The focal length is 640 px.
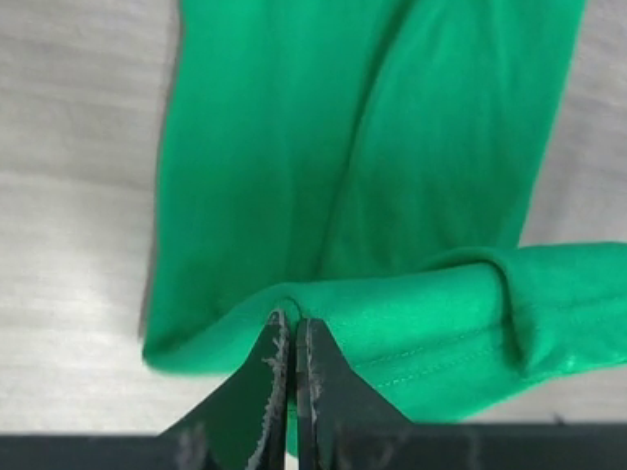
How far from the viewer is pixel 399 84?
0.989 ft

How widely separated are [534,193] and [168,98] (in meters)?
0.200

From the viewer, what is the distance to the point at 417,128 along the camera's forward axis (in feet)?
1.014

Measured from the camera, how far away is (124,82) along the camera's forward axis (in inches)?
10.30

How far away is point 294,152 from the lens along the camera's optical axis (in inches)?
11.41

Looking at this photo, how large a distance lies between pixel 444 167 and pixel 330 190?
0.062 meters

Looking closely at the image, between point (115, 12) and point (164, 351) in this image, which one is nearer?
point (115, 12)

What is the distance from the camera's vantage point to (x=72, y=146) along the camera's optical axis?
0.852 ft

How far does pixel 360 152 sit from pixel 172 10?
0.102 metres

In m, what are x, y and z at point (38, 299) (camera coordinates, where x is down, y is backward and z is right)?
(0.027, -0.267, -0.116)

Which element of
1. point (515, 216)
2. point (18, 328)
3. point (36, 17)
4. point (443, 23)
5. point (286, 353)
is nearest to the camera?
point (286, 353)

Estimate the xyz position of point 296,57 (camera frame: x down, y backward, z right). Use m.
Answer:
(-0.077, -0.282, -0.008)

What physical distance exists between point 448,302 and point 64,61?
17.5 centimetres

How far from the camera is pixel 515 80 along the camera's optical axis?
32.5 cm

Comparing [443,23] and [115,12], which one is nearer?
[115,12]

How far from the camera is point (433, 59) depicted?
305mm

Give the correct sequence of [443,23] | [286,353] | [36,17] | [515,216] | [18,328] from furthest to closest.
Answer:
[515,216] → [443,23] → [18,328] → [36,17] → [286,353]

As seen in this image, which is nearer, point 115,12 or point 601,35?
point 115,12

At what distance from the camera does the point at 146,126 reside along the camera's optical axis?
0.268 metres

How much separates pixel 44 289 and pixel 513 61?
246mm

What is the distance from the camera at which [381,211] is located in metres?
0.307

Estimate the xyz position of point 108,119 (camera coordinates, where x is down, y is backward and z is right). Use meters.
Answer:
(-0.047, -0.263, -0.084)

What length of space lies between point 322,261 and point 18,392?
145mm
